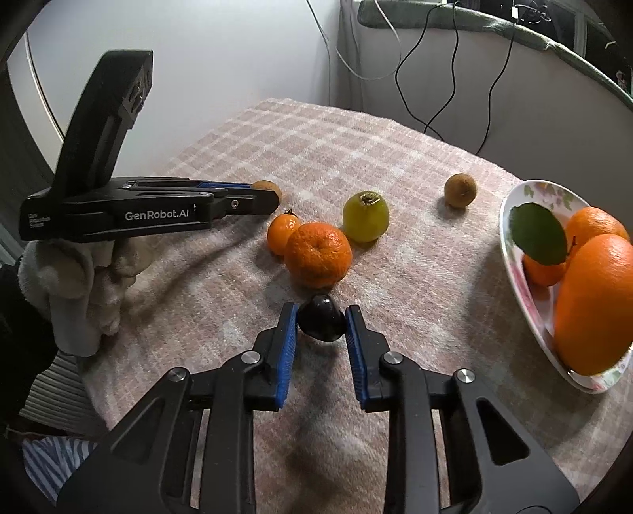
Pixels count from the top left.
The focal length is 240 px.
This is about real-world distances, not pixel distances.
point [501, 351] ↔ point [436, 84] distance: 50.4 cm
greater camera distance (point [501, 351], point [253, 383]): point [501, 351]
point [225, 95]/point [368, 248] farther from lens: point [225, 95]
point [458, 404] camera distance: 5.3 cm
